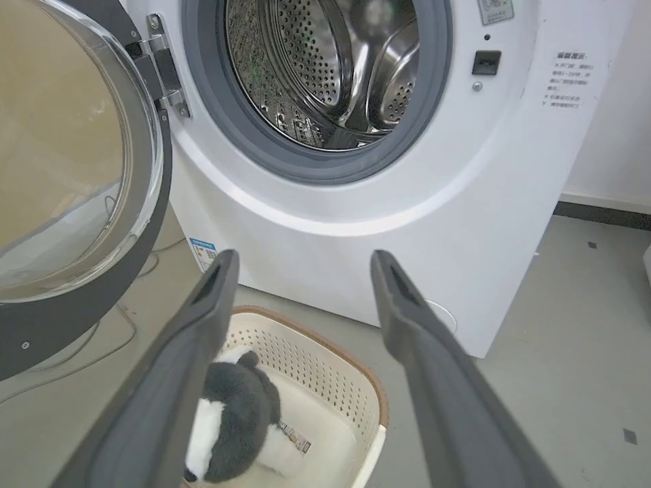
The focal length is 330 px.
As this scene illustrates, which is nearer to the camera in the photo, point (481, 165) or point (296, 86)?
point (481, 165)

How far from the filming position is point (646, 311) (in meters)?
0.67

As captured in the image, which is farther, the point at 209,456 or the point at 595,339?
the point at 595,339

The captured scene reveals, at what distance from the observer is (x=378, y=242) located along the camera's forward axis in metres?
0.50

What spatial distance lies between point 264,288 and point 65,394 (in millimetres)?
430

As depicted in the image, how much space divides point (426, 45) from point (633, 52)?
23.07 inches

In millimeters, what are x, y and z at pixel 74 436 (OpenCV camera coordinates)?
(-425, 329, 522)

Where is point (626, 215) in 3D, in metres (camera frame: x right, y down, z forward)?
(0.715, -0.069, 0.828)

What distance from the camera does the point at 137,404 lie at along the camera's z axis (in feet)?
0.20

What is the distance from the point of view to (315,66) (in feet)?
2.47

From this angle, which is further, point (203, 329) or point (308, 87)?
point (308, 87)

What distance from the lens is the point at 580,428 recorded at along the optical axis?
1.714 ft

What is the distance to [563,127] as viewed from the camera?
0.32 metres

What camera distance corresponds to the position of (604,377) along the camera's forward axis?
1.901ft

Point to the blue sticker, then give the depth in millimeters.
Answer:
[203,247], 694 millimeters

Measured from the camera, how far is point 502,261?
44.1 centimetres

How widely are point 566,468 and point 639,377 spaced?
0.731ft

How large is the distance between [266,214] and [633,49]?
0.74 metres
